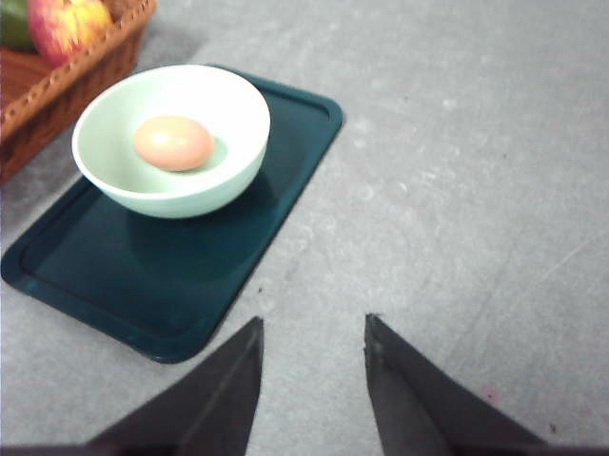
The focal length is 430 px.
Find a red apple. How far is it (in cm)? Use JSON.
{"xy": [64, 26], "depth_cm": 36.0}
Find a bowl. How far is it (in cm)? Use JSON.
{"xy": [206, 94], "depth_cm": 34.2}
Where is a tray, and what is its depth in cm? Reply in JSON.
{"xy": [153, 282], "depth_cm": 29.5}
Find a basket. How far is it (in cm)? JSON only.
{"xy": [45, 99], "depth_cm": 31.6}
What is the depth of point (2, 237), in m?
0.319
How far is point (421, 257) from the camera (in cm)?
31.3
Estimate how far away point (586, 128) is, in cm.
39.0
